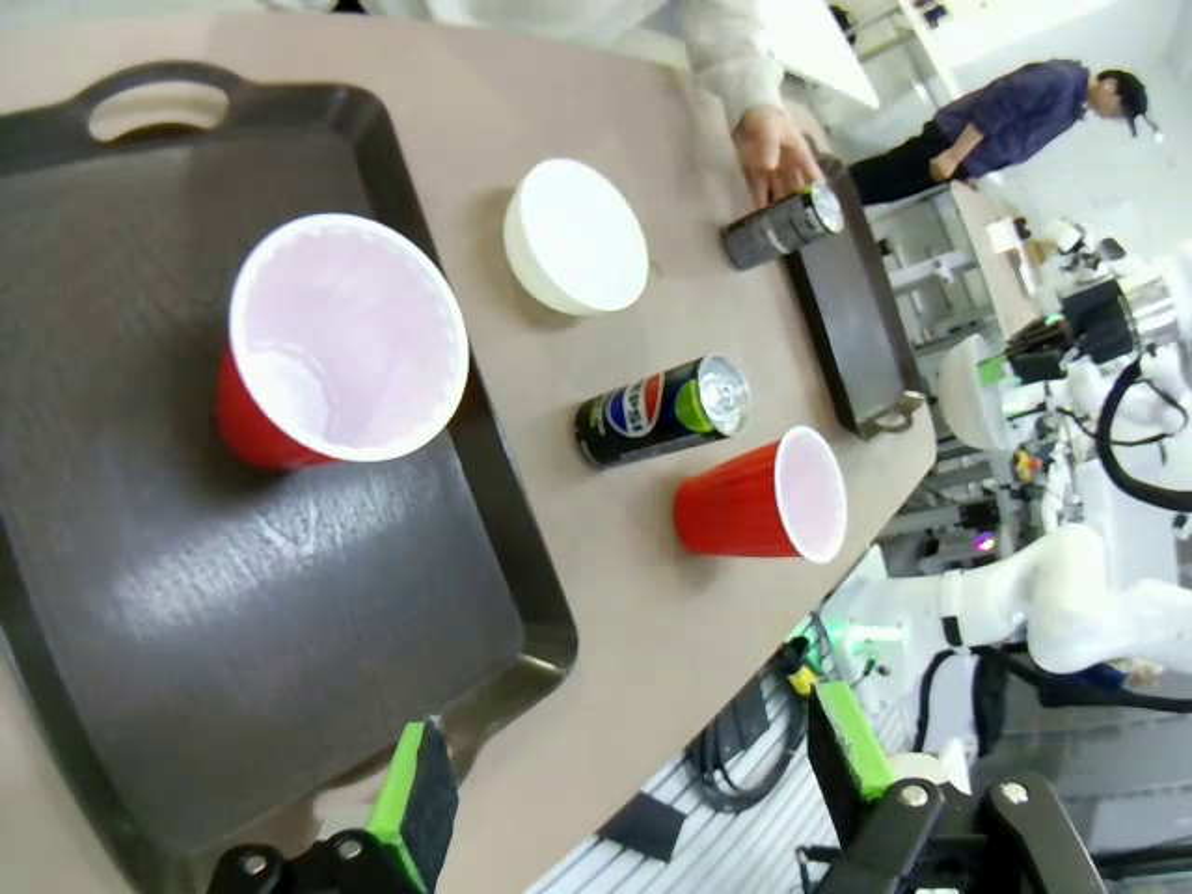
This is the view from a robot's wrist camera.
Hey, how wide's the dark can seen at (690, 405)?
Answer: 0.048 meters
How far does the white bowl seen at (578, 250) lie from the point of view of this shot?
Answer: 0.469 meters
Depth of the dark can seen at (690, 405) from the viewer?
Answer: 0.393 meters
